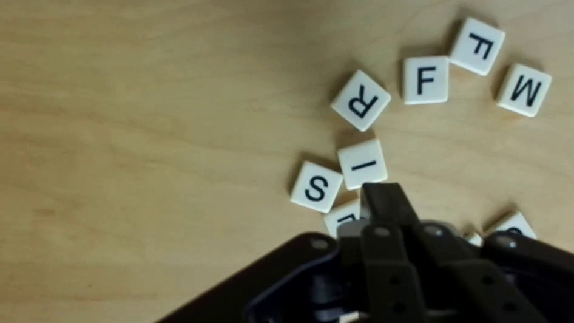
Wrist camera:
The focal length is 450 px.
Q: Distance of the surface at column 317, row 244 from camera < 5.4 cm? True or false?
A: False.
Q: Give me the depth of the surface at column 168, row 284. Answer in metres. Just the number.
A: 0.201
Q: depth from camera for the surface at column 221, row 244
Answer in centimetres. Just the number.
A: 19.8
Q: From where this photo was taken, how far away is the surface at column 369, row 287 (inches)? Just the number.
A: 3.7
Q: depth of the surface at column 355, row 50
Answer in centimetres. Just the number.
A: 18.0
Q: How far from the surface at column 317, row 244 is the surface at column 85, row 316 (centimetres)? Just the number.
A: 13.6
